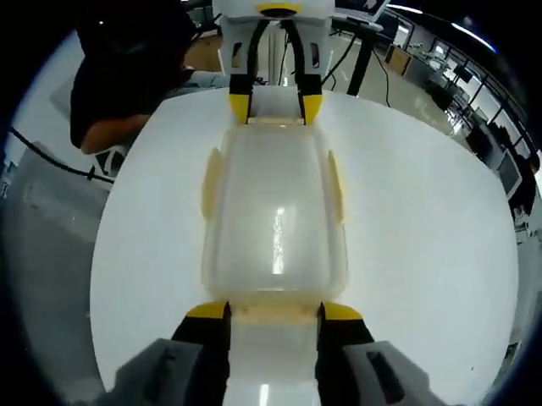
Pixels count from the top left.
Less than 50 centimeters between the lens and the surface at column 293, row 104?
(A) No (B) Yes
(B)

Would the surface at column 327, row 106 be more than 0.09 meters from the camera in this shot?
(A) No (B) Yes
(B)

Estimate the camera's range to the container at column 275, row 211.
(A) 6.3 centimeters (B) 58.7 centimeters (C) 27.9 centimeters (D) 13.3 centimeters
(D)

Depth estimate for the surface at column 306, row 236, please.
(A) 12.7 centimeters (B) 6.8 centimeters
(A)

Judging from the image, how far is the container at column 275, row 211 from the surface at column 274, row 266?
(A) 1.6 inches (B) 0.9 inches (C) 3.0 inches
(A)

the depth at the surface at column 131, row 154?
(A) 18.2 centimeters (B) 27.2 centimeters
(A)

